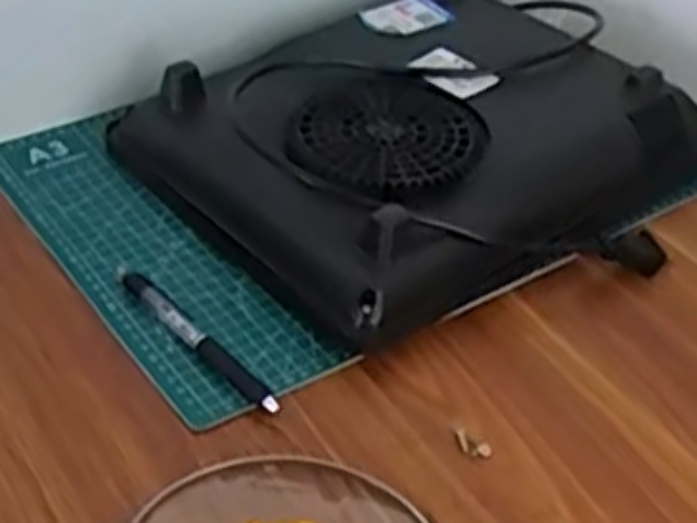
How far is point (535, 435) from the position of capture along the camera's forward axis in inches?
24.02

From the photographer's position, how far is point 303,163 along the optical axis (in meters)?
0.704

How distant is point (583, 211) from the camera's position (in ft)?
2.402

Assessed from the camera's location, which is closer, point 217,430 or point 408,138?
point 217,430

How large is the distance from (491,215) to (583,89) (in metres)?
0.139

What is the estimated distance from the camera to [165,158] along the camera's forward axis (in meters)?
0.743

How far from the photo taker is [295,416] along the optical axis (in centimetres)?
60.1

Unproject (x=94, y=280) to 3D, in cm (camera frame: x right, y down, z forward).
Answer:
(-15.7, 1.2, 67.6)

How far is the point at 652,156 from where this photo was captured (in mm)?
768

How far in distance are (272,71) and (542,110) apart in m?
0.184

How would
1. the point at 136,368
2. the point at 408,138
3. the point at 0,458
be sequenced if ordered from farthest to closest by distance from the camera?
the point at 408,138 → the point at 136,368 → the point at 0,458

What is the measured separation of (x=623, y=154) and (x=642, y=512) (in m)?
0.263

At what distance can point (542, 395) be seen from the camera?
628 millimetres

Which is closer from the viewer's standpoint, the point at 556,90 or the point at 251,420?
the point at 251,420

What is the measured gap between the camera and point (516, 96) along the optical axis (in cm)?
76.9

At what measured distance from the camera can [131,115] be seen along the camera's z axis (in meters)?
0.780

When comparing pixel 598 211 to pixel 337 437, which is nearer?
pixel 337 437

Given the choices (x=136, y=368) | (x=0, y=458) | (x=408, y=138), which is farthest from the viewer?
(x=408, y=138)

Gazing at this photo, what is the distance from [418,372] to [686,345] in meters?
0.163

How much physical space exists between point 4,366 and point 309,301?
18.1 centimetres

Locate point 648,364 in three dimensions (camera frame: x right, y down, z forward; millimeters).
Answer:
(172, 60, 661)

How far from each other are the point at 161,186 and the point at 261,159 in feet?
0.237

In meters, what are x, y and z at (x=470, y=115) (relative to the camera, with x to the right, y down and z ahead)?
(0.079, -0.096, 0.741)
